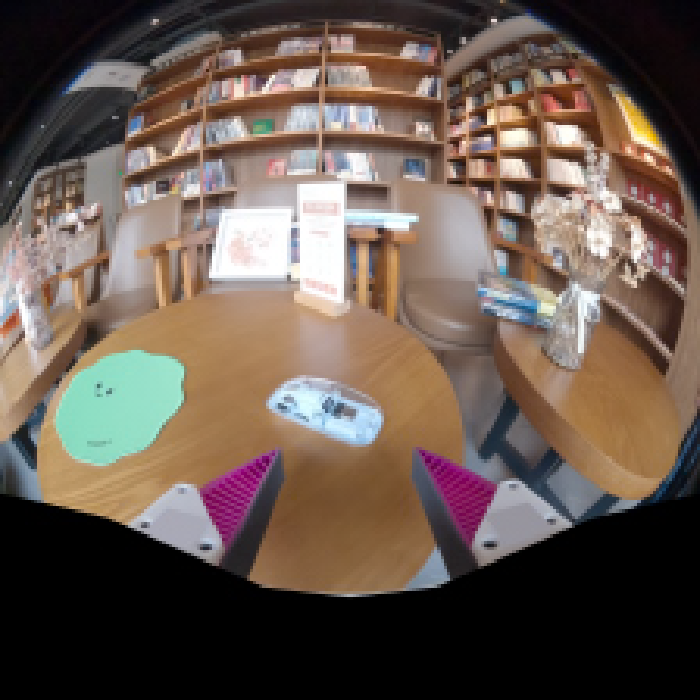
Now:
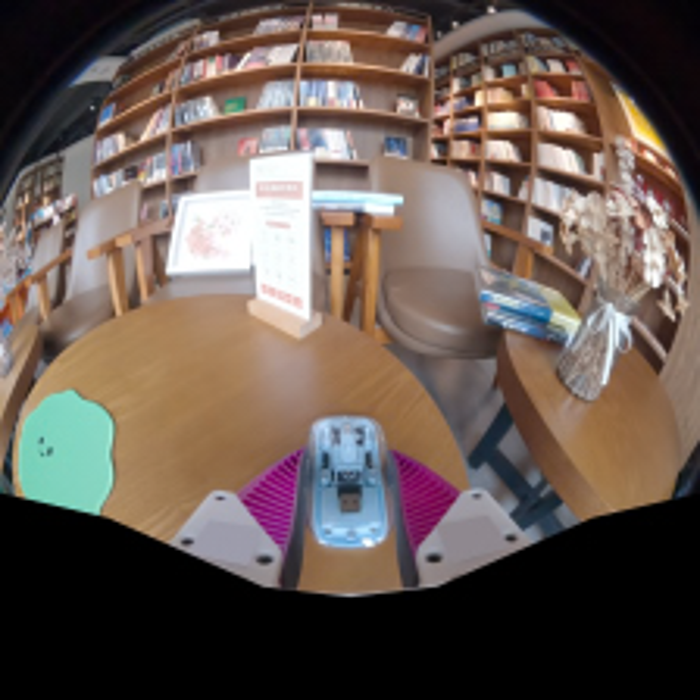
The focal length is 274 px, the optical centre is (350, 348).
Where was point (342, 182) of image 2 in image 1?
[365, 203]
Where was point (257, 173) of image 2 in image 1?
[304, 194]
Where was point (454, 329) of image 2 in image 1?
[461, 326]
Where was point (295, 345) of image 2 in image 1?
[331, 321]
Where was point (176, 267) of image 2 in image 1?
[219, 272]
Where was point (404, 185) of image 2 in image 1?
[420, 205]
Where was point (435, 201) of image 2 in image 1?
[449, 219]
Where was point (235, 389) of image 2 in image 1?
[288, 345]
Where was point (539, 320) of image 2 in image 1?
[528, 310]
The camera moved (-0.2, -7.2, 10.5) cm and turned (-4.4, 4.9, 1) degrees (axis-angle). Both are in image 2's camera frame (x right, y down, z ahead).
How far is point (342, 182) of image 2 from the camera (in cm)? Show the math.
Match in image 1: (365, 203)
Lens distortion: too large to triangulate
Depth by eye ≈ 175.0 cm
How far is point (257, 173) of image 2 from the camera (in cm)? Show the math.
Match in image 1: (304, 194)
Lens distortion: too large to triangulate
Depth by eye ≈ 26.8 cm
